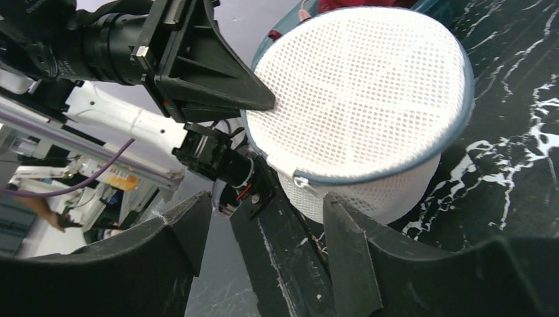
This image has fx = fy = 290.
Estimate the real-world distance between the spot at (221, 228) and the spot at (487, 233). 44.1 cm.
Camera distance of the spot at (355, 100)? 21.3 cm.
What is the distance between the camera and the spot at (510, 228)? 24.2 cm.
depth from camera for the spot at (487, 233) 25.2 cm.
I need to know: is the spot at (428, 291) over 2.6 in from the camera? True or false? False.
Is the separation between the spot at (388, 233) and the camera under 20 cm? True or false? True.
